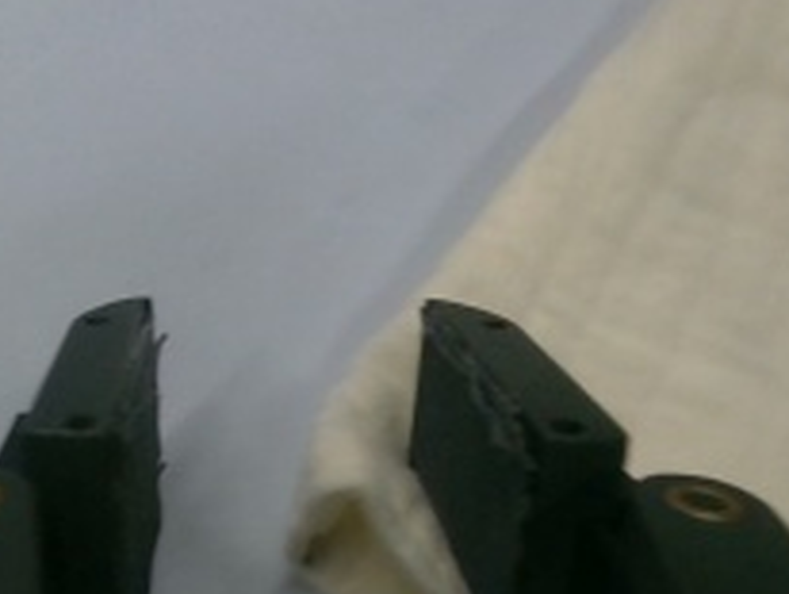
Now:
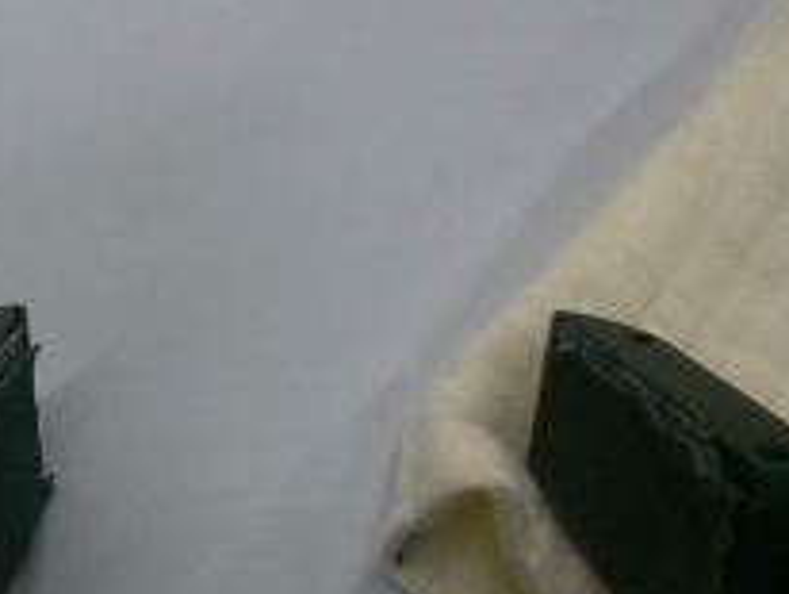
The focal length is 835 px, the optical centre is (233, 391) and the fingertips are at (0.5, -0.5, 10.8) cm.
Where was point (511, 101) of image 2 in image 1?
[422, 117]
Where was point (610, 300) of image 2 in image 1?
[495, 295]
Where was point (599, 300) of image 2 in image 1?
[484, 295]
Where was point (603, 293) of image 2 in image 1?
[488, 288]
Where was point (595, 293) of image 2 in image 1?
[481, 289]
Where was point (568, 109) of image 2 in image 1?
[476, 118]
